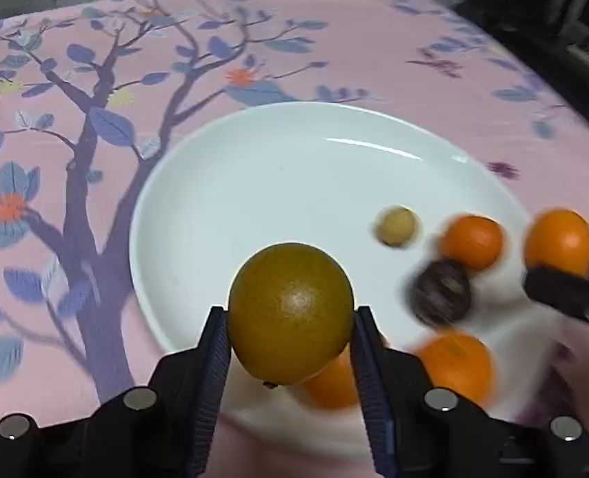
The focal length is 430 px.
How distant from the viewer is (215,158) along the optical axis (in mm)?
272

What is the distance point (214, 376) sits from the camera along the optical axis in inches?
3.75

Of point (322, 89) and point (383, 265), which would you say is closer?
point (383, 265)

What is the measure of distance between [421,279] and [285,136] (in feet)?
0.48

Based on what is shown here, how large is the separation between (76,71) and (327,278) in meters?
0.35

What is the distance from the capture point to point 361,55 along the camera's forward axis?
0.45 meters

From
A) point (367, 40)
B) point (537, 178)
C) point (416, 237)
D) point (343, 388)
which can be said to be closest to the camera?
point (343, 388)

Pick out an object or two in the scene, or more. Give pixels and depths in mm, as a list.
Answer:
- white plate (266, 169): 288 mm
- small tan fruit (396, 226): 258 mm
- greenish-brown round fruit (290, 311): 110 mm
- dark purple fruit (440, 293): 225 mm

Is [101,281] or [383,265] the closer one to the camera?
[101,281]

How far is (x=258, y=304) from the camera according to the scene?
0.11 meters

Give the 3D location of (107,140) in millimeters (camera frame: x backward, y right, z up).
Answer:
(-291, -140, 73)

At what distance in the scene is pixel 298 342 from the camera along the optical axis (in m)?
0.11

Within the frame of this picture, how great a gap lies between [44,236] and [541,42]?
3.902 feet

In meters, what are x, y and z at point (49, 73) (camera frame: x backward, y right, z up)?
(-0.331, -0.232, 0.154)

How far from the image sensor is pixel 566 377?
0.738 feet

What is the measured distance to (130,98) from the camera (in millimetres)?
325

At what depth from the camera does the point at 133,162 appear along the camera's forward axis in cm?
28.2

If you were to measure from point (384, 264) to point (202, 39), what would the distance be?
0.30 m
